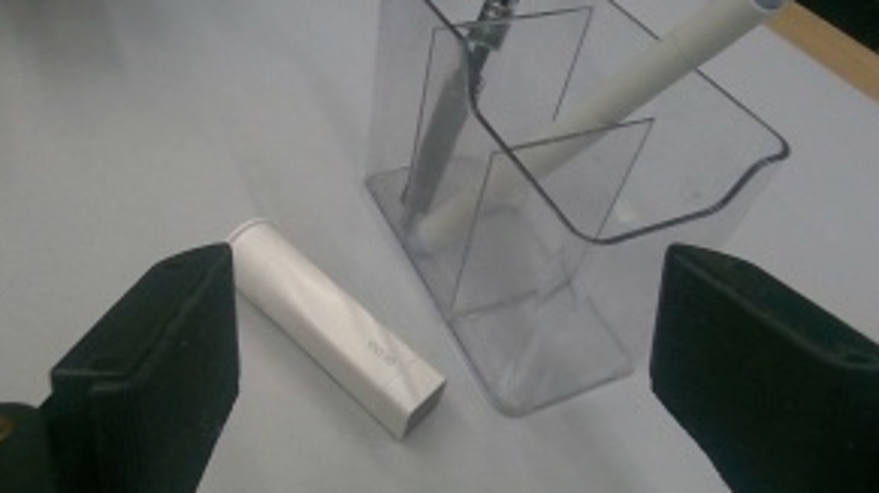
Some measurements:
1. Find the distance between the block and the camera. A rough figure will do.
21 cm.
